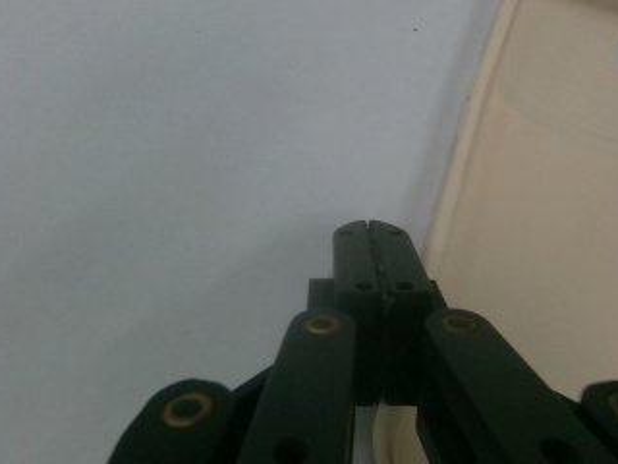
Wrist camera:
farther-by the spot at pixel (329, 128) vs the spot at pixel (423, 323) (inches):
2.2
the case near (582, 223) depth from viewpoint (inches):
4.7
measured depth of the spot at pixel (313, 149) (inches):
5.0
